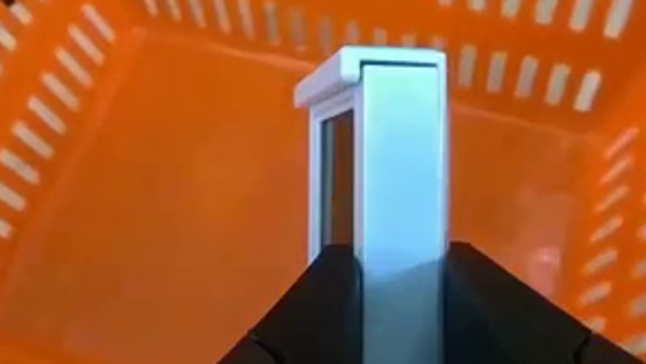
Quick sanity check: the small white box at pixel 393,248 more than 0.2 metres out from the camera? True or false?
False
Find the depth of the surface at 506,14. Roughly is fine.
0.15 metres
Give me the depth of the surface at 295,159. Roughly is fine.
0.18 metres
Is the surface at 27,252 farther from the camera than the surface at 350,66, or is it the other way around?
The surface at 27,252
